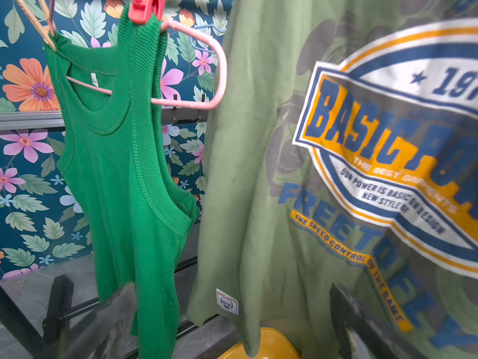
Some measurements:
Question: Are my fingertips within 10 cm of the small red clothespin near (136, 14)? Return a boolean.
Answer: false

